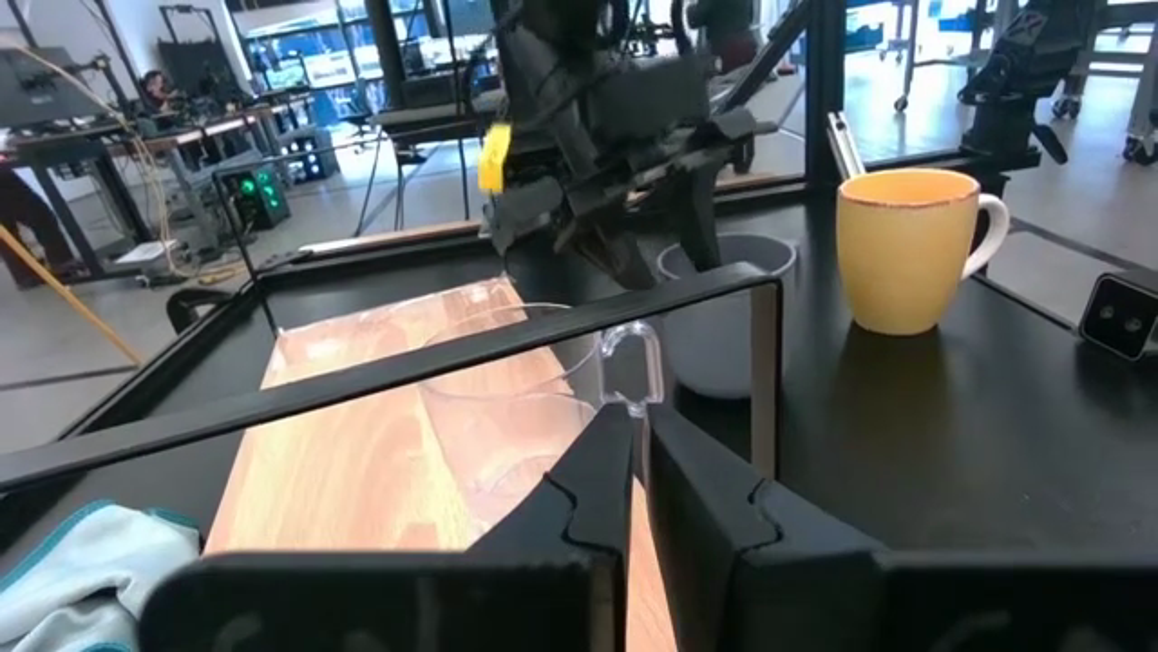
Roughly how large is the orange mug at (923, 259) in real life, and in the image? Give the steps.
Real size ≈ 11.6 cm
Edge pixels: (923, 169), (923, 330)
Size in the image = 330 − 169 = 161 px
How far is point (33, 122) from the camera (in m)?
3.403
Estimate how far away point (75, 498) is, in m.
0.397
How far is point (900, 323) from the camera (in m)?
0.423
